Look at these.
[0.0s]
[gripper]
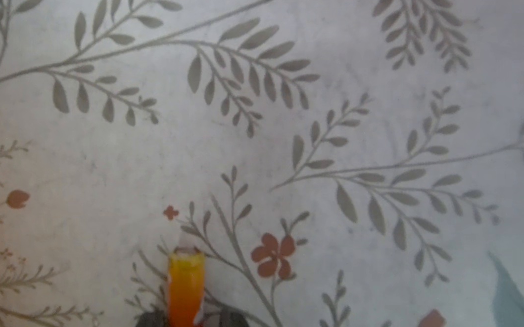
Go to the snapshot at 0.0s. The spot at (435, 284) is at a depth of 11.2 cm.
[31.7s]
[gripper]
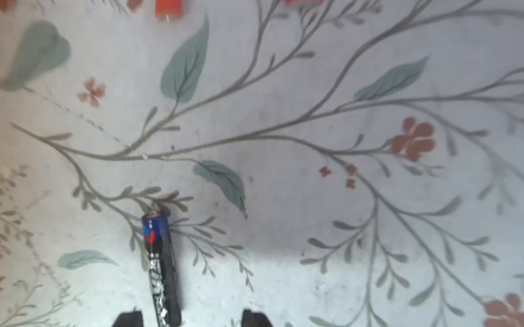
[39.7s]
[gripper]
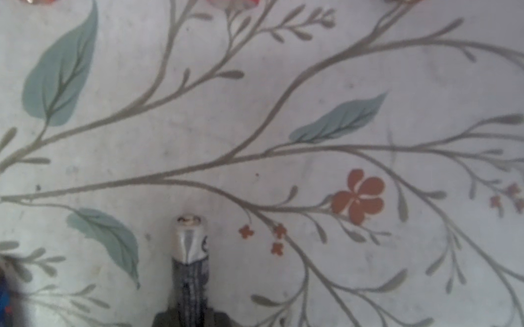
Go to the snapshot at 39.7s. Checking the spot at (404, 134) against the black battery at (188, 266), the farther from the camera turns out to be the spot at (404, 134).
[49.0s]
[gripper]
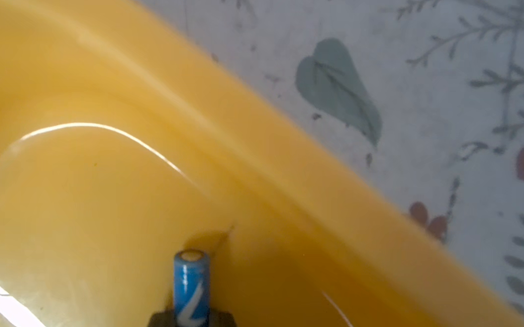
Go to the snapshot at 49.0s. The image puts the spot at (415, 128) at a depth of 11.1 cm.
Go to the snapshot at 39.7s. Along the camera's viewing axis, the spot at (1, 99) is 7.6 cm out.
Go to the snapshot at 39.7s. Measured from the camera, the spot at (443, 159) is 11.4 cm away.
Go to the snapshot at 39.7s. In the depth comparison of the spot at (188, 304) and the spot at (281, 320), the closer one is the spot at (188, 304).
